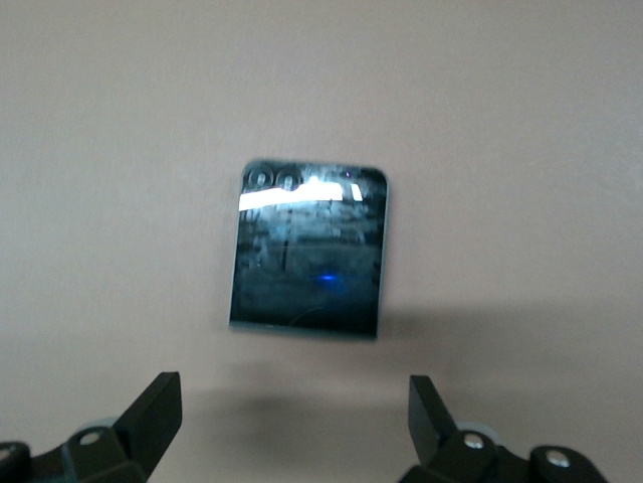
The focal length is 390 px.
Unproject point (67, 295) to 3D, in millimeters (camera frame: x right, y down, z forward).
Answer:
(-138, 28, 208)

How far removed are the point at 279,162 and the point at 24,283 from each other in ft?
0.507

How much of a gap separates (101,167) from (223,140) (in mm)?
69

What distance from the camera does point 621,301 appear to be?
195 mm

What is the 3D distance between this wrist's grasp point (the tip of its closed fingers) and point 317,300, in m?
0.043

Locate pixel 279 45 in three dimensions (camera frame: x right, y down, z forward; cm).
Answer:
(-2.4, -10.6, 20.8)

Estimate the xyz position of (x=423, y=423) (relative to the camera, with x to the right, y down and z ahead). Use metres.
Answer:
(0.032, 0.059, 0.126)

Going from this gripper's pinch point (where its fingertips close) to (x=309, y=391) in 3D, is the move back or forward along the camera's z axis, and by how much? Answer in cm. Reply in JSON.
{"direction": "forward", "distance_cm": 3.7}

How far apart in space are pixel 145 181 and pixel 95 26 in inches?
3.62

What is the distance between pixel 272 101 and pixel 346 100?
39 mm

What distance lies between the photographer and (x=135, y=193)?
0.209m

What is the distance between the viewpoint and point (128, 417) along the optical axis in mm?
117

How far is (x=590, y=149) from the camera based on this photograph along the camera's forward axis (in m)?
0.199

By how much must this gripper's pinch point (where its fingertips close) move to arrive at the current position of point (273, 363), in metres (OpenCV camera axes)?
(-0.015, 0.003, 0.038)

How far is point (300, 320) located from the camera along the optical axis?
0.193 meters

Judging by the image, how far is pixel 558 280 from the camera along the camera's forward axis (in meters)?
0.197

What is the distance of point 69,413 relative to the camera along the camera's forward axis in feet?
0.674

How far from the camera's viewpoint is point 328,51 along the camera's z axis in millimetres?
207

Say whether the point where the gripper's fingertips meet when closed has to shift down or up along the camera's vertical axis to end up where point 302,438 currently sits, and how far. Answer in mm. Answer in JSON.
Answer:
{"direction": "down", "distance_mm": 41}

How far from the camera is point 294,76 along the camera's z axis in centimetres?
20.7

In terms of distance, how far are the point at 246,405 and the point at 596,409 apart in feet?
0.582

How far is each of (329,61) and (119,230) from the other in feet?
0.474
